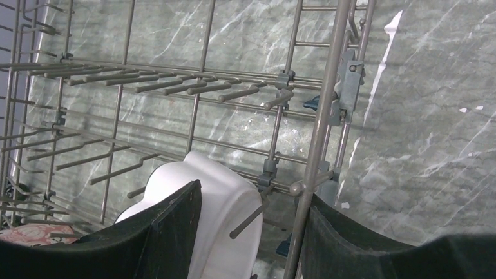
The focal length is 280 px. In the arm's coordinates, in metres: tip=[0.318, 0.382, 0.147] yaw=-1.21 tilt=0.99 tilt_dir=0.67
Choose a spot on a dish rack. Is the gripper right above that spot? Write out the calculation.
Dish rack: at (53, 207)
Where the gripper would land: (311, 179)
Offset right in the image ~ -0.384 m
Offset up in the image ~ -0.047 m
Image right, in the arm's axes = (cos(yaw), sin(yaw)) = (cos(-1.21), sin(-1.21)) = (0.353, -0.936)
Image up, in the arm's axes = (-sin(yaw), cos(yaw)) = (0.936, 0.353)
Move = offset right * image right + offset up * image up = -0.384 * (0.353, -0.936) + (-0.047) * (0.936, 0.353) = (-0.180, 0.343) m
New position = tip + move = (0.318, 0.382) + (-0.180, 0.343) = (0.138, 0.725) m
Length of the move = sqrt((-0.180)**2 + 0.343**2) = 0.387 m
Lined up (within 0.02 m)? 0.387 >= 0.02, so no
